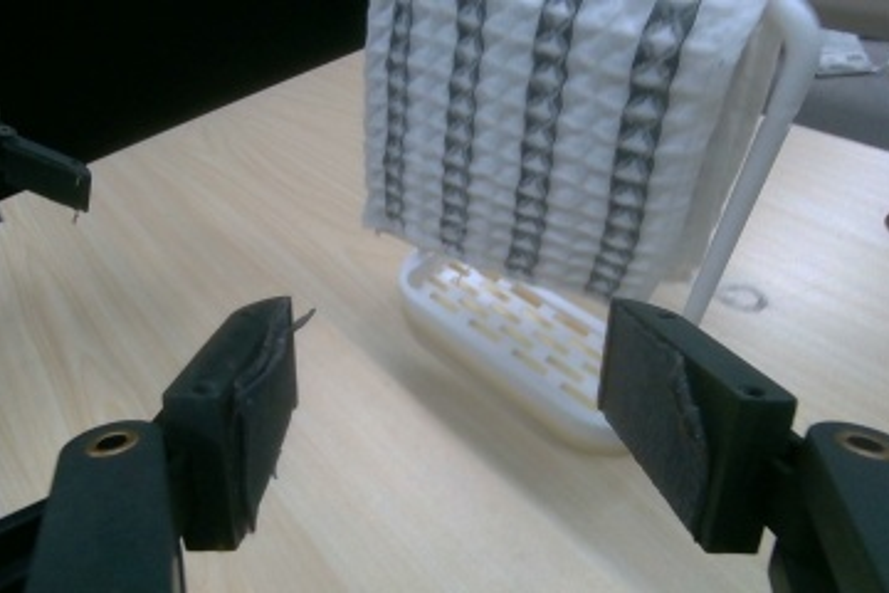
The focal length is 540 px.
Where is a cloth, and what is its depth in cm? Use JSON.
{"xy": [546, 129], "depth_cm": 18.5}
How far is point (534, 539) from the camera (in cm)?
23.0
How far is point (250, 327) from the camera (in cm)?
8.6
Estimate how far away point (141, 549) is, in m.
0.049
